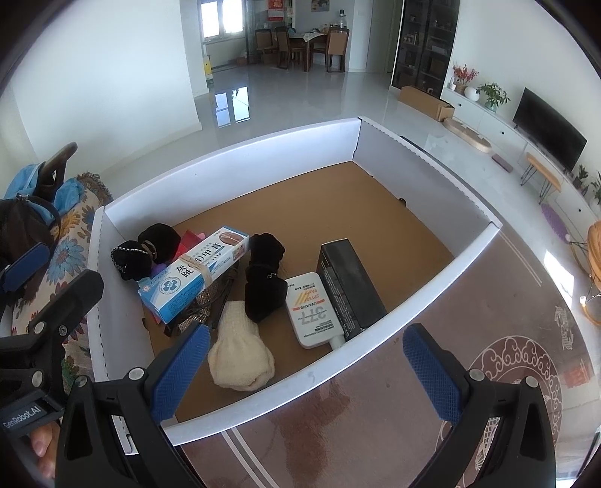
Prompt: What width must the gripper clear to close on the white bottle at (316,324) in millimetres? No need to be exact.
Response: 50

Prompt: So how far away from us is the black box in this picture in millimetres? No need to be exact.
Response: 224

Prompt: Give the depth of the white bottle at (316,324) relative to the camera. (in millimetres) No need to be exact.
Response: 249

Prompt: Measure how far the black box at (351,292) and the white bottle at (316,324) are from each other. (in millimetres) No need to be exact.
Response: 58

